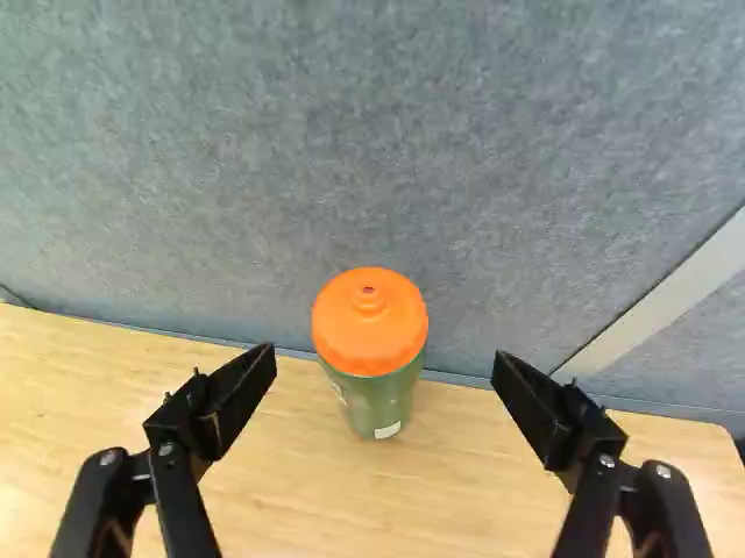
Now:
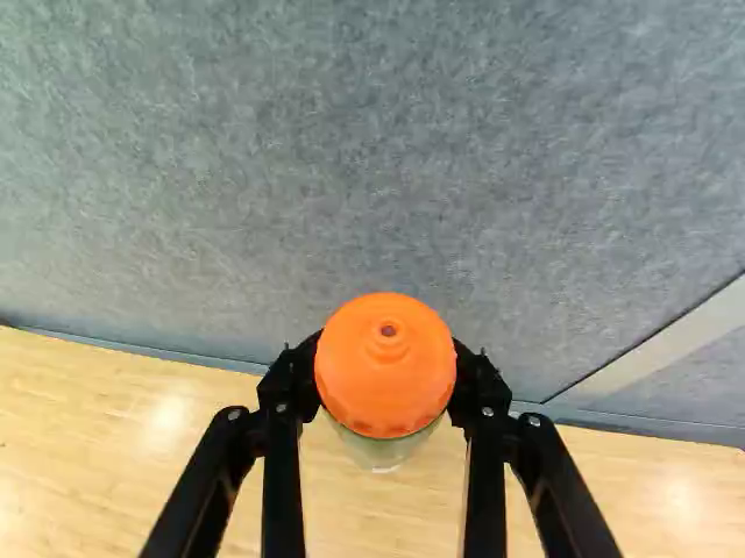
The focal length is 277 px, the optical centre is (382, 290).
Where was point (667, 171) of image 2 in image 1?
[621, 162]
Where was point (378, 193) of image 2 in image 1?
[397, 182]
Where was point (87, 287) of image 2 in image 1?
[129, 270]
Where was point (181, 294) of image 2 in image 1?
[215, 276]
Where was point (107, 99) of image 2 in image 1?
[187, 104]
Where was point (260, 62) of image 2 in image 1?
[314, 80]
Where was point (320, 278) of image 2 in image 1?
[342, 258]
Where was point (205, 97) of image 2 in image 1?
[268, 104]
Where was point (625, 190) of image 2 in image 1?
[590, 178]
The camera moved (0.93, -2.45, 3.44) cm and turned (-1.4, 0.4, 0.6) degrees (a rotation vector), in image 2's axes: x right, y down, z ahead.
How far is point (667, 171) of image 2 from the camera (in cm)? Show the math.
Match in image 1: (621, 162)
Lens distortion: too large to triangulate
Estimated depth ≈ 11.1 cm
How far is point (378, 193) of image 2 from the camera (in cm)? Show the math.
Match in image 1: (397, 182)
Lens distortion: small
Without the rotation = (397, 182) rotated by (1.4, -0.4, -0.6) degrees = (394, 174)
Disparity in y = 174 − 193 = -19 px
Pixels from centre = 174 − 290 = -116 px
Depth = (focal length × move down − pixels from centre × move ahead) ÷ disparity = (277 × (-2.45) − (-116) × 3.44) ÷ (-19) = (-678.65 − (-399.04)) ÷ (-19) = -279.61 ÷ (-19) = 14.7 cm
